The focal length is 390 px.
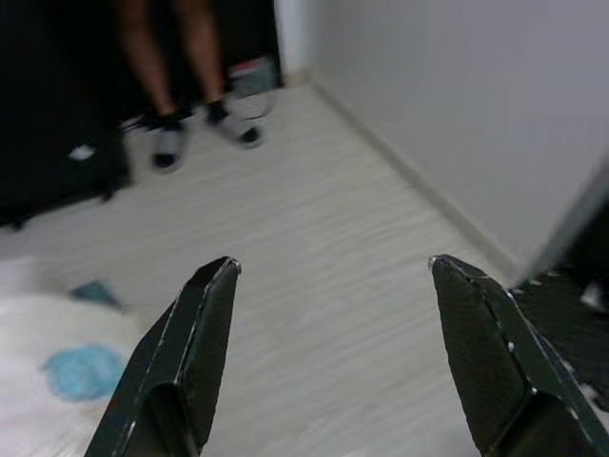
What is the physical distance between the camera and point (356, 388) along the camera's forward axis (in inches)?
31.79

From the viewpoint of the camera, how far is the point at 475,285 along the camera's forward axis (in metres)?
0.09

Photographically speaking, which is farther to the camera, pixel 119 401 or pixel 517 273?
pixel 517 273

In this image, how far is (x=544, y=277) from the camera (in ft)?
2.95

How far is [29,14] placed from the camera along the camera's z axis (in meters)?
0.82

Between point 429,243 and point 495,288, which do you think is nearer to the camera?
point 495,288

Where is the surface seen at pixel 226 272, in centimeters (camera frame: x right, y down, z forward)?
(-2.1, 1.2, 9.9)

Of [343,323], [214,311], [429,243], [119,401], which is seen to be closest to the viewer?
[119,401]

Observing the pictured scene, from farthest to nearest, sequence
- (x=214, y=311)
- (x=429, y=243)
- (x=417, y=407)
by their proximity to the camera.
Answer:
(x=429, y=243) > (x=417, y=407) > (x=214, y=311)

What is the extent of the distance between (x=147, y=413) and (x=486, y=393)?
0.210 feet

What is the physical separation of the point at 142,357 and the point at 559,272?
1.04 m

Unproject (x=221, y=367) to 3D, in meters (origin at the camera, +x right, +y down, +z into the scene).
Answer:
(-0.020, 0.033, 0.091)

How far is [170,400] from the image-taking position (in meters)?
0.07

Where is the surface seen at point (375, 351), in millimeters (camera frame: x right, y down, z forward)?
(146, 272, 842)

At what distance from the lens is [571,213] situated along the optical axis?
31.26 inches

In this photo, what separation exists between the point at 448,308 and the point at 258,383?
809 mm

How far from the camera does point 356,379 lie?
2.679ft

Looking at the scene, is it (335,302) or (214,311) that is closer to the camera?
(214,311)

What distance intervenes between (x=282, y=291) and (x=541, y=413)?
89.0 cm

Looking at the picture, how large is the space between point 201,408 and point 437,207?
3.590 feet

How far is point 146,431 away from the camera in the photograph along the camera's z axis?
0.208 feet

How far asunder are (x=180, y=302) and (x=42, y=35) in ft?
3.42

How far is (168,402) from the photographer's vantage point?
6.8cm
